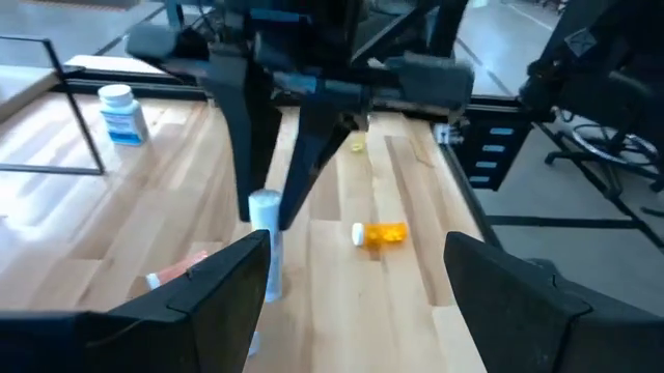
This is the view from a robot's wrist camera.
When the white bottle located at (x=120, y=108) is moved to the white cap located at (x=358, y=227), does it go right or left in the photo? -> right
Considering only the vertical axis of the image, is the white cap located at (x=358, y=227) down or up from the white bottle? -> down
